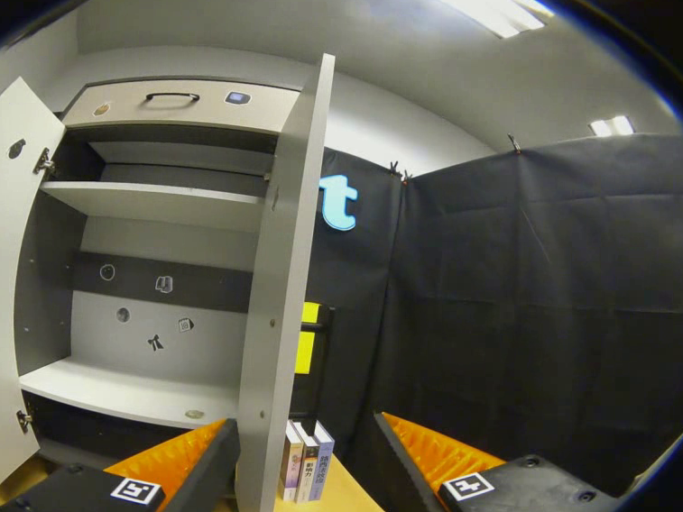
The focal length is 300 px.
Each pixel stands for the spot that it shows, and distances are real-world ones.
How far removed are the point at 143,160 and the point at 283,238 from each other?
0.627 meters

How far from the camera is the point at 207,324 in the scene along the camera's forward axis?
0.654 m

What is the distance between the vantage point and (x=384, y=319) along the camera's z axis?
1.248 metres

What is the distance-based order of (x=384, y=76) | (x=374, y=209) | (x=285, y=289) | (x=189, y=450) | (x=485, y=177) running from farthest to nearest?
(x=384, y=76)
(x=374, y=209)
(x=485, y=177)
(x=285, y=289)
(x=189, y=450)

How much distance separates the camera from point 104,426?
0.423 metres

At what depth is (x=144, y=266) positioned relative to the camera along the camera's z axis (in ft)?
1.982

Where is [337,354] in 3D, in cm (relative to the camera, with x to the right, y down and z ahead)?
(-0.7, 46.0, 113.1)

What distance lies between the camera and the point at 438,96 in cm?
236.2

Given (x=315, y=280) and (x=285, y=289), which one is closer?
(x=285, y=289)

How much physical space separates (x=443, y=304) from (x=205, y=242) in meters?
0.847

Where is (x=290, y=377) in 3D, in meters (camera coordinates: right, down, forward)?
(-0.036, 0.103, 0.198)

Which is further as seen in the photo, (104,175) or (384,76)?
(384,76)

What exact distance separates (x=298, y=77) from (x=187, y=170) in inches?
72.12

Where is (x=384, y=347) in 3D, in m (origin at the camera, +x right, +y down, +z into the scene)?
(0.197, 0.442, 1.186)

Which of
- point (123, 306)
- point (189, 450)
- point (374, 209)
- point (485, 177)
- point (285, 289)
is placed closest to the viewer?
point (189, 450)

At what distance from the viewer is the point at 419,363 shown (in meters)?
1.016

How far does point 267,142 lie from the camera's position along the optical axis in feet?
1.751

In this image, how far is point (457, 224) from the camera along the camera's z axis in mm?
1103

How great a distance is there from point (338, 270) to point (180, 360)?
0.749 metres

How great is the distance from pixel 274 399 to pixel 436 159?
92.15 inches

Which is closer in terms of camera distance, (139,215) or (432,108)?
(139,215)

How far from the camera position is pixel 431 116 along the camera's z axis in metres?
2.361

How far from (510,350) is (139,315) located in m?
1.062
